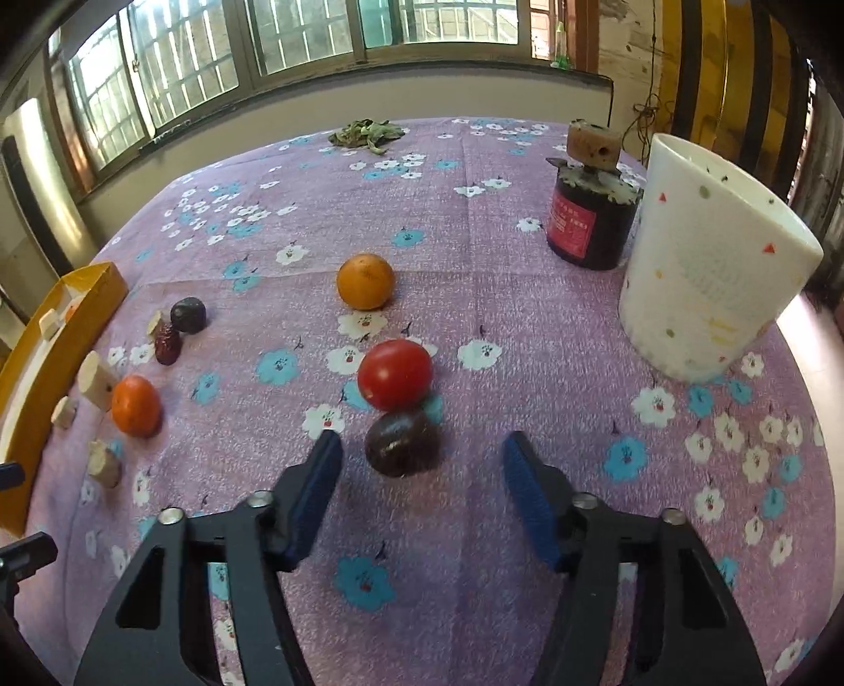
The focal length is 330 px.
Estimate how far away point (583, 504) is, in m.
0.071
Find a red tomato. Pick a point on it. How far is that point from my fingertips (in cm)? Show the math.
Where the fingertips would meet: pixel (421, 442), depth ≈ 12.9 cm
Red tomato: pixel (396, 372), depth ≈ 12.3 cm
Forward = object depth - fingertip depth = 12.3 - 12.9 = -0.6 cm
Right of the fingertips ≈ -0.9 cm
Down from the fingertips ≈ -2.9 cm
Total distance = sqrt(forward^2 + right^2 + down^2) = sqrt((-0.6)^2 + (-0.9)^2 + (-2.9)^2) = 3.1 cm
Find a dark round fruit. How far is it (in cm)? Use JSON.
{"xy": [402, 444], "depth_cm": 11.2}
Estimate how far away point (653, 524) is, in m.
0.061
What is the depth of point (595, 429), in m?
0.124
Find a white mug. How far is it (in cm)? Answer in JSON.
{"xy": [681, 315], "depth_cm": 10.7}
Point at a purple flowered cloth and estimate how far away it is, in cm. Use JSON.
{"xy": [423, 582], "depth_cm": 9.5}
